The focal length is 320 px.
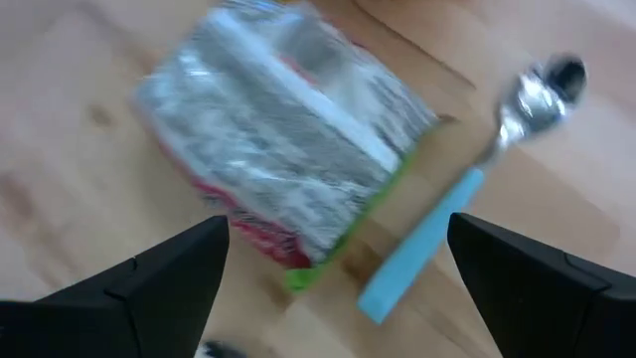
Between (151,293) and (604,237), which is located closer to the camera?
(151,293)

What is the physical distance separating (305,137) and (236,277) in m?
0.09

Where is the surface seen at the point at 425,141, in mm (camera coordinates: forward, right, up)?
(169, 57, 18)

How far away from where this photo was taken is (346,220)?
0.459 ft

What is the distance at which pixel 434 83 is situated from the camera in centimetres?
17.3

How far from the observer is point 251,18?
0.14 metres

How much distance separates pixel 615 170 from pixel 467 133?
7.2 cm

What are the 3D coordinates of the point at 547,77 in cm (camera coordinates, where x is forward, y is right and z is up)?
(15.7, 11.3, 4.9)

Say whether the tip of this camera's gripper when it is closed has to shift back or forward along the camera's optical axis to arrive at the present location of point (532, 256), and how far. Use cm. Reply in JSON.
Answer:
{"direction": "back", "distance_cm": 3.6}

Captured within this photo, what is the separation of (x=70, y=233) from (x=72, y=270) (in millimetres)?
21

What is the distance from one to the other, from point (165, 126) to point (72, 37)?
4.81 inches

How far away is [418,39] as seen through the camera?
17.8 centimetres

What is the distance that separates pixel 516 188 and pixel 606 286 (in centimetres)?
11.2

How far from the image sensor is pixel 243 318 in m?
0.17

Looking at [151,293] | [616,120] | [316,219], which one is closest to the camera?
[151,293]

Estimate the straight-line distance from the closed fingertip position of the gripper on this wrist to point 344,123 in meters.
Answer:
0.05

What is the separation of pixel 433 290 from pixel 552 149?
93mm

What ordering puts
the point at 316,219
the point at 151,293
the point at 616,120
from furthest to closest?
the point at 616,120 > the point at 316,219 > the point at 151,293

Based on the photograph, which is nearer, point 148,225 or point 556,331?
point 556,331

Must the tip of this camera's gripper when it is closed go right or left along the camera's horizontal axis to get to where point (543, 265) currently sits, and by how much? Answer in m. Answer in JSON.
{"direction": "right", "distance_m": 0.038}

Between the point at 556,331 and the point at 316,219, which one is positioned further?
the point at 316,219

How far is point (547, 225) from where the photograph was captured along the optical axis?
15.8cm

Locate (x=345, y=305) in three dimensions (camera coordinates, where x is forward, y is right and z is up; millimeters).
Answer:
(162, 15, -64)

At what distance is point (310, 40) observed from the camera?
14.2 cm

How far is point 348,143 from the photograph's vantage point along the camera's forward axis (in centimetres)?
13.8

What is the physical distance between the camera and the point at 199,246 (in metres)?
0.08

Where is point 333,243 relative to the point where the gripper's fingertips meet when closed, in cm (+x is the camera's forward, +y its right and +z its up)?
(3.2, -0.3, -1.0)
